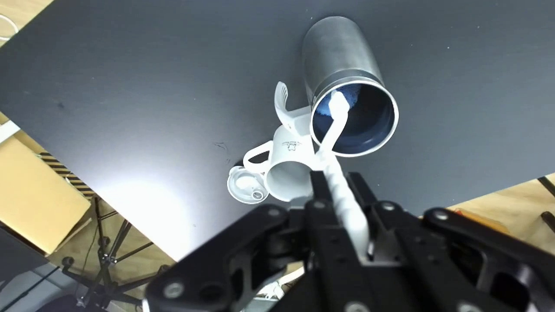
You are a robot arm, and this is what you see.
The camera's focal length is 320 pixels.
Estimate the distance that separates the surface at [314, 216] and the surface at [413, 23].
Around 46 centimetres.
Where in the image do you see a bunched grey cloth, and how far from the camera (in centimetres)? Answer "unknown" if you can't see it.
unknown
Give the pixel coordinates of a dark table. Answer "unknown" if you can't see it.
[174, 65]
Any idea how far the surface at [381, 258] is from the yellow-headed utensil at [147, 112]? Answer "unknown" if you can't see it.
unknown
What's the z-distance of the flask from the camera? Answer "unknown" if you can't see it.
Around 37 centimetres.
